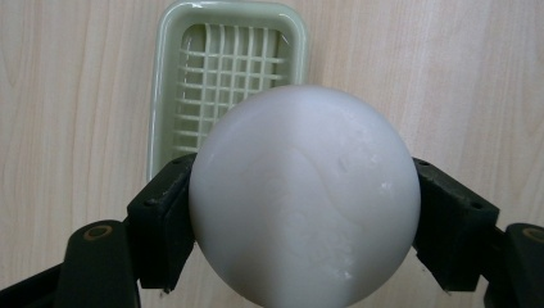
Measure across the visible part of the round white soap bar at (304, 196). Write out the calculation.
Real size ≈ 6.1 cm
Opposite edges: (190, 196), (418, 196)
Size in the image = 418 − 190 = 228 px
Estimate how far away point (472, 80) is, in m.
0.173
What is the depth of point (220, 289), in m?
0.198
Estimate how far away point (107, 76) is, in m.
0.191
